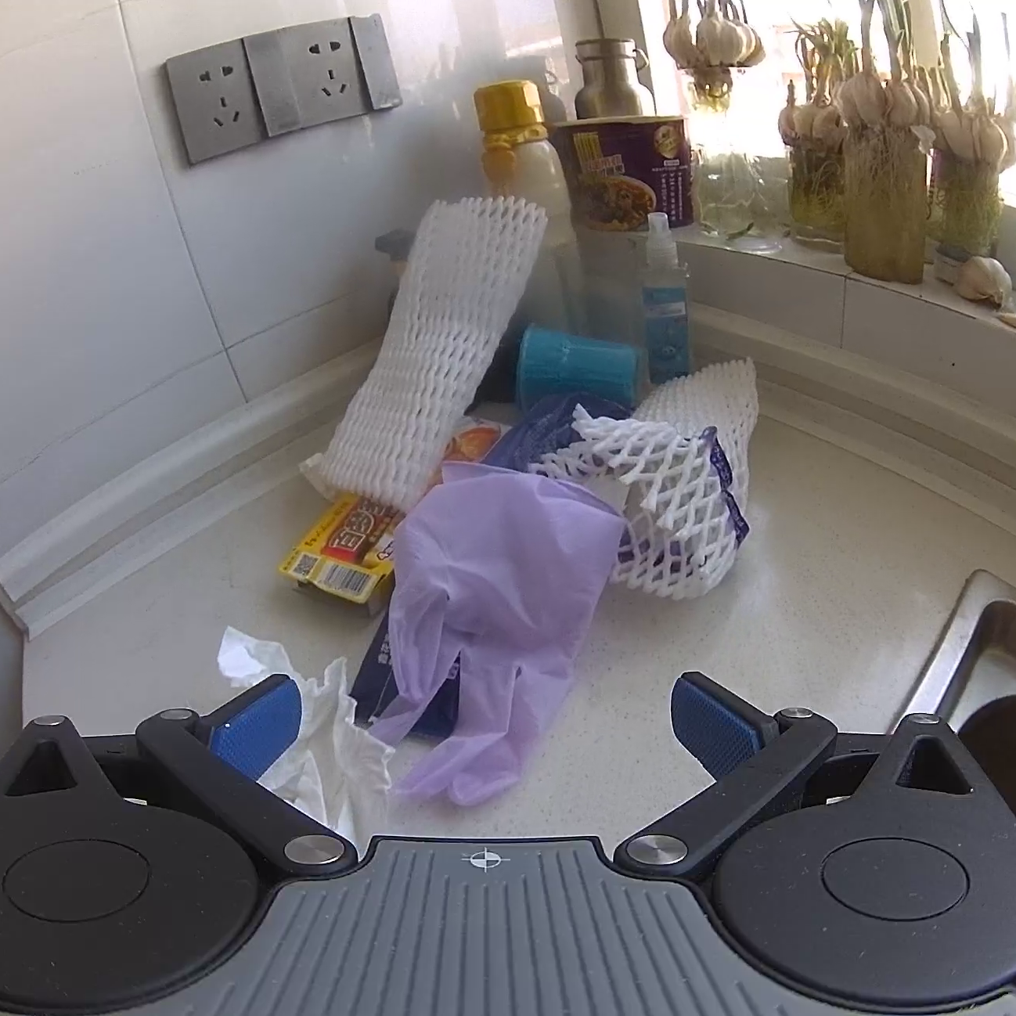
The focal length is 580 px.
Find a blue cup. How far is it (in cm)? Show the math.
Location: (556, 364)
Edge pixels: (516, 367), (638, 374)
Size in pixels = sqrt((638 - 516)^2 + (374 - 367)^2) = 122 px
True size ≈ 8.5 cm
Distance = focal length * true size / size in pixels = 580 * 8.5 / 122 = 40.4 cm
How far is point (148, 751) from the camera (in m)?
0.074
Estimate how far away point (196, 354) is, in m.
0.375
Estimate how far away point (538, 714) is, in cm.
23.0
